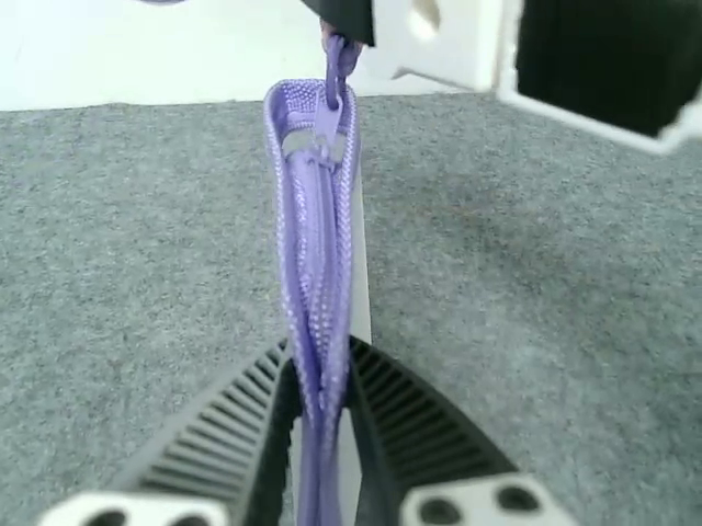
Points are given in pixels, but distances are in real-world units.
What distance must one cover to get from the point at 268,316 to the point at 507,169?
0.864ft

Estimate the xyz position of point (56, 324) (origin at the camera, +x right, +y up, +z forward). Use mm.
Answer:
(-193, -40, 328)

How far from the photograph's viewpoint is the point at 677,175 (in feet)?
1.55

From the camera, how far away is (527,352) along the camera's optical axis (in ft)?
1.14

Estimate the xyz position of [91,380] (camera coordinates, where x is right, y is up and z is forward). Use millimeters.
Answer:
(-159, -73, 308)

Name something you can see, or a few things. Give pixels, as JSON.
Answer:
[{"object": "zipper band", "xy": [318, 274]}]

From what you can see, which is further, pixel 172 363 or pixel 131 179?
pixel 131 179

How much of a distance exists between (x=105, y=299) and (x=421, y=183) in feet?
0.88

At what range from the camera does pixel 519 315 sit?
0.36 m

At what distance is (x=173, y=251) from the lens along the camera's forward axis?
0.37 meters

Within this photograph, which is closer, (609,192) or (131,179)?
(131,179)

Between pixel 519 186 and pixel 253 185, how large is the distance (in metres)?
0.23

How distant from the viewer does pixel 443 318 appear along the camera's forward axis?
1.176ft

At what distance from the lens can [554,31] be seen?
0.09m

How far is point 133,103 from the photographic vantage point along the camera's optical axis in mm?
469

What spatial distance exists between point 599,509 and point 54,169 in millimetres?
465

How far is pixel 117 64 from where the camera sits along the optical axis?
44.1 centimetres
